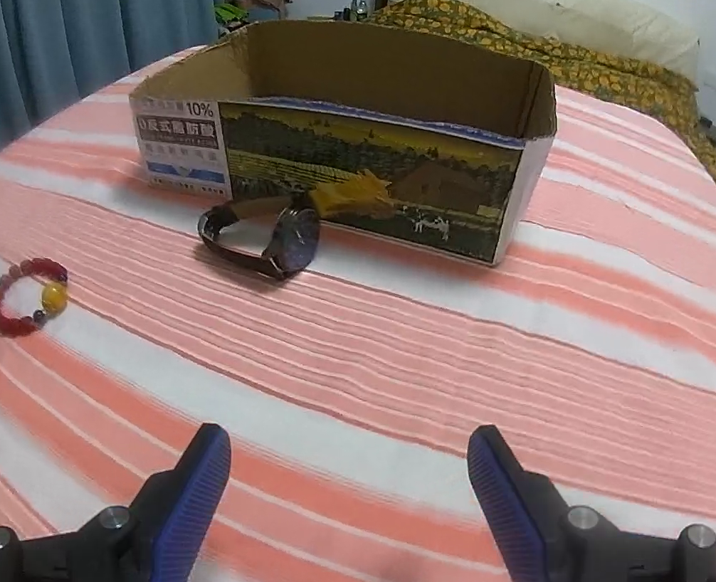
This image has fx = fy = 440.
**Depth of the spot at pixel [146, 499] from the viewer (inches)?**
It's 3.0 in away.

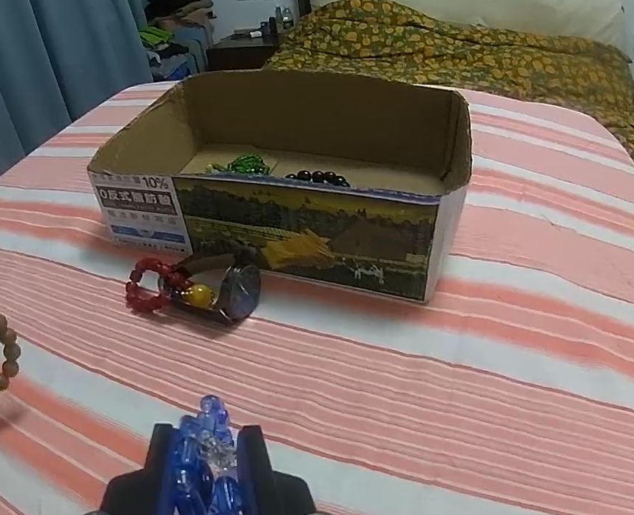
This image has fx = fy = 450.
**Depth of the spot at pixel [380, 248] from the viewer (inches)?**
It's 11.8 in away.

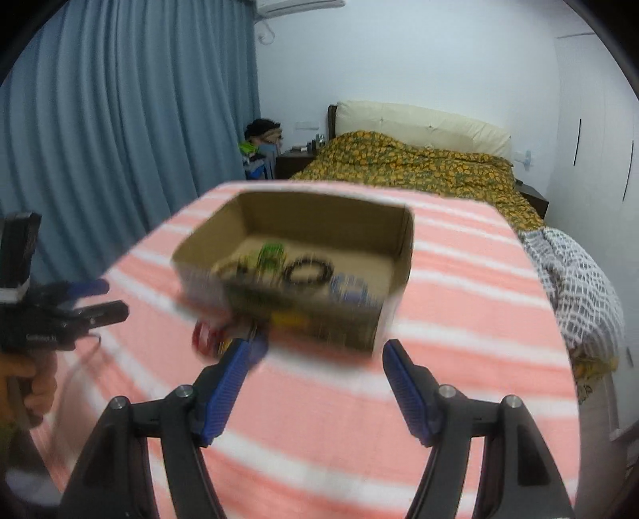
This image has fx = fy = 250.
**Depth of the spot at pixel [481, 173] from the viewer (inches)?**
It's 58.3 in away.

